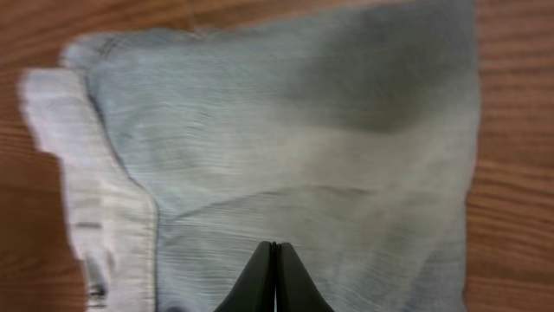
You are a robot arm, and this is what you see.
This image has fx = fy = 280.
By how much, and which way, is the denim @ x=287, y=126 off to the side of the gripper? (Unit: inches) right by 0.4
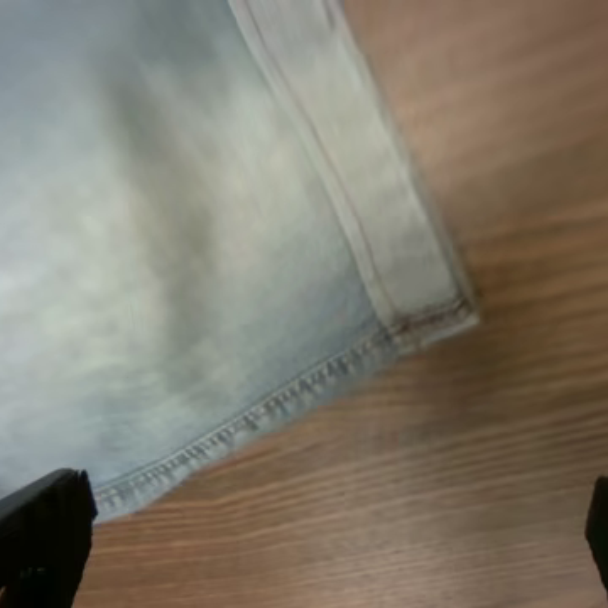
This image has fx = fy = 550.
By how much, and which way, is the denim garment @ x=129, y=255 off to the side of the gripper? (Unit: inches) left by 3.7
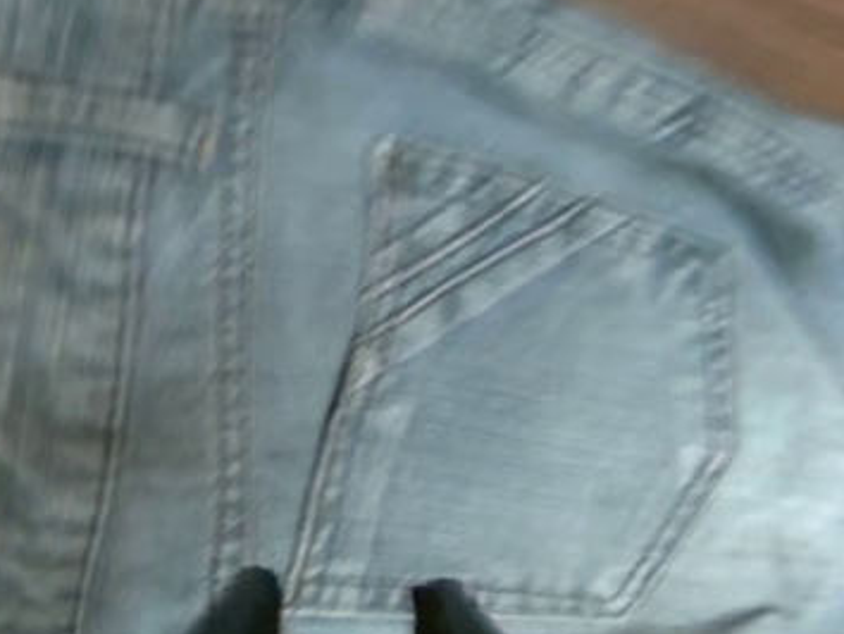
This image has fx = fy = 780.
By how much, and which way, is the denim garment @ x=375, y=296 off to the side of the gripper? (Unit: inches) right by 0.3
